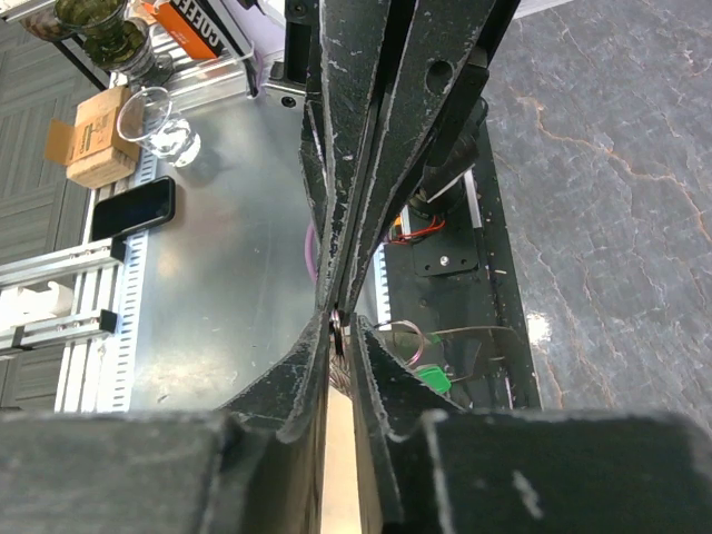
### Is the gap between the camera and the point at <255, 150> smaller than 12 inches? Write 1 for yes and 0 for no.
0

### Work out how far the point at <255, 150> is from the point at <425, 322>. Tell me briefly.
approx 14.1 inches

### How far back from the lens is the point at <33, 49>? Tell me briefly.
98.8 inches.

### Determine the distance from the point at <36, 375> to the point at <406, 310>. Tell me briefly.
~67.6 inches

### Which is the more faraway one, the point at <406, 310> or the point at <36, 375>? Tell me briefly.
The point at <36, 375> lies farther out.

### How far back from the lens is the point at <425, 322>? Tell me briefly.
Estimated at 20.7 inches.

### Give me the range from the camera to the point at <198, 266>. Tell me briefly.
Maybe 25.5 inches.

